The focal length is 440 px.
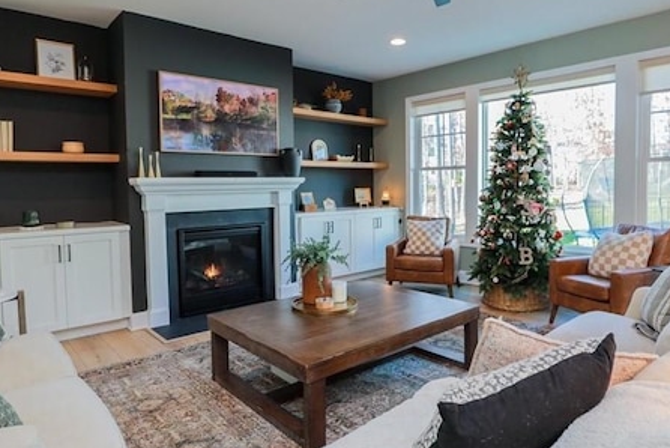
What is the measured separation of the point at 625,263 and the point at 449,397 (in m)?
3.25

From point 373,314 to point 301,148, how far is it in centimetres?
354

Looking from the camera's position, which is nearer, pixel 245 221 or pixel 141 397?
pixel 141 397

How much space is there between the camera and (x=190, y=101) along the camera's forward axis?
411 centimetres

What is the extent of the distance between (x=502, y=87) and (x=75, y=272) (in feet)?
15.1

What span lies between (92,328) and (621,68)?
17.2 feet

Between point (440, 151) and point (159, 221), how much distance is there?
141 inches

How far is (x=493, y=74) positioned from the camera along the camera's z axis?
4.97 meters

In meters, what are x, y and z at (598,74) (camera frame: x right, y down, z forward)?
(2.57, -1.46, 4.20)

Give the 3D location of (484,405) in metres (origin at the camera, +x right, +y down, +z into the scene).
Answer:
(0.29, 0.35, 0.87)

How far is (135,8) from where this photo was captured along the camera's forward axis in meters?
3.61

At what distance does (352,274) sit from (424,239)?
3.86 feet

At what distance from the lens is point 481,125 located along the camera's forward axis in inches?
205

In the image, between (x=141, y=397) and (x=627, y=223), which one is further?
(x=627, y=223)

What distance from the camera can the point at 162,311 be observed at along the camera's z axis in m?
4.02

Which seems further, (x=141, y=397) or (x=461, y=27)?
(x=461, y=27)

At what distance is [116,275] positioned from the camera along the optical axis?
3844 mm

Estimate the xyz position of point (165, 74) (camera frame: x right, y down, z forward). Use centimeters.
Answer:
(-150, -134, 394)

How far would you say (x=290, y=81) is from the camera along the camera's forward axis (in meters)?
4.85

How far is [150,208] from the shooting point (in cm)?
387

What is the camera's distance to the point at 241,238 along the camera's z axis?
4.55 m
